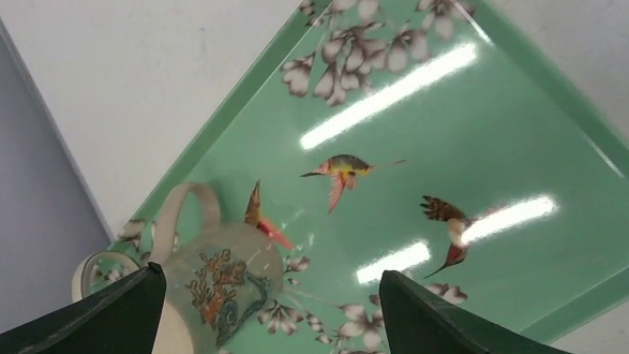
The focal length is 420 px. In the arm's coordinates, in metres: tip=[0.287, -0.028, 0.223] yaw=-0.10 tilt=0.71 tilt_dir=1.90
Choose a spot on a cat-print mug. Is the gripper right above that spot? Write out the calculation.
Cat-print mug: at (225, 273)
Spot straight below the gripper: (368, 191)
Error right in the picture ≈ -0.088 m
Error up in the picture ≈ -0.054 m
Picture right, in the arm's axes = (cos(yaw), sin(yaw)) = (cos(-0.10), sin(-0.10)) = (0.995, -0.100)
Picture up, in the arm's axes = (-sin(yaw), cos(yaw)) = (0.100, 0.995)
Move = error right × picture right + error up × picture up = -0.088 × (0.995, -0.100) + (-0.054) × (0.100, 0.995) = (-0.093, -0.045) m
Goal = tip + move = (0.287, -0.028) + (-0.093, -0.045) = (0.194, -0.073) m
Length of the move = √((-0.093)² + (-0.045)²) = 0.103 m
Lined up (within 0.02 m)? 0.103 ≥ 0.02, so no
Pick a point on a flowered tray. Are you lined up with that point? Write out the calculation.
Flowered tray: at (401, 133)
Spot straight below the gripper: (368, 191)
Error right in the picture ≈ 0.023 m
Error up in the picture ≈ 0.044 m
Picture right, in the arm's axes = (cos(yaw), sin(yaw)) = (cos(-0.10), sin(-0.10)) = (0.995, -0.100)
Picture up, in the arm's axes = (-sin(yaw), cos(yaw)) = (0.100, 0.995)
Move = error right × picture right + error up × picture up = 0.023 × (0.995, -0.100) + 0.044 × (0.100, 0.995) = (0.027, 0.041) m
Goal = tip + move = (0.287, -0.028) + (0.027, 0.041) = (0.314, 0.013) m
Length of the move = √(0.027² + 0.041²) = 0.049 m
Lined up (within 0.02 m)? 0.049 ≥ 0.02, so no
